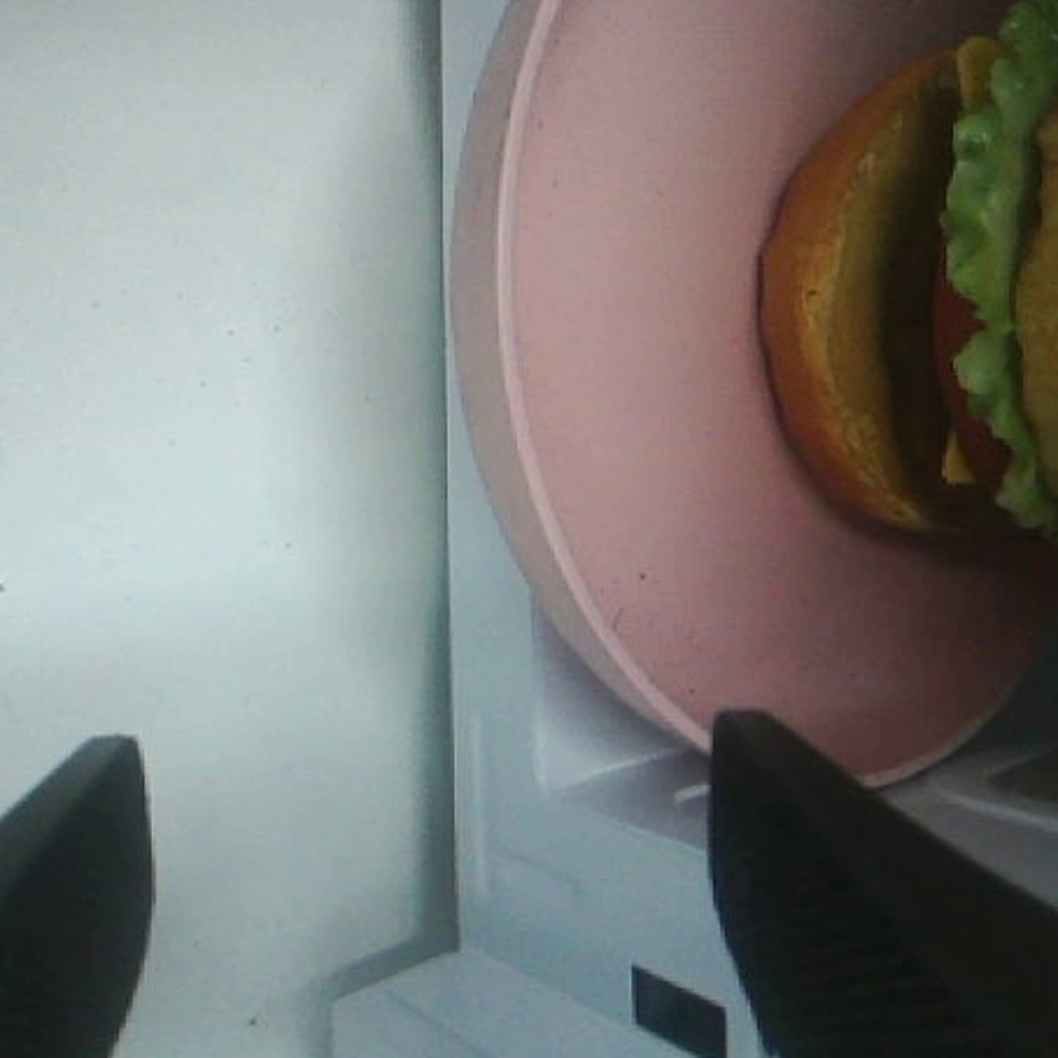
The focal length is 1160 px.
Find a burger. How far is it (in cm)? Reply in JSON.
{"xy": [963, 273], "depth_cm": 22.6}
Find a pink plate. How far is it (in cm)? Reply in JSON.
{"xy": [642, 122], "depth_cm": 23.8}
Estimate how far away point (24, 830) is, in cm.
9.2
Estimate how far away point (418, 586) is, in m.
0.270
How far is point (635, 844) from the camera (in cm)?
21.4
